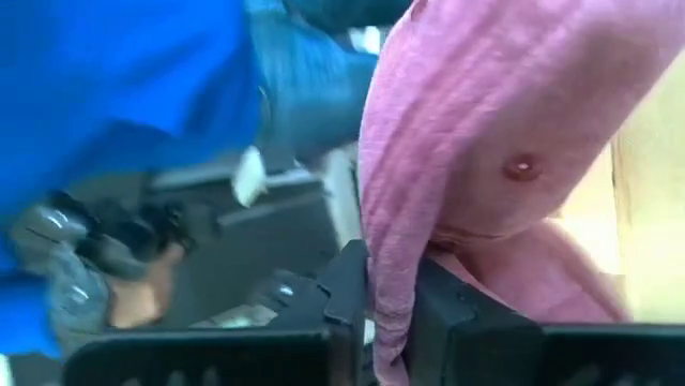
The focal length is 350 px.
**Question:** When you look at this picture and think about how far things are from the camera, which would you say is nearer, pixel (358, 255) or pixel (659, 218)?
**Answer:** pixel (358, 255)

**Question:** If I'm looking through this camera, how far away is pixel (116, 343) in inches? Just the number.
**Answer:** 1.3

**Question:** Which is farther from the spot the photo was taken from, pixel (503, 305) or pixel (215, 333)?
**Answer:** pixel (503, 305)

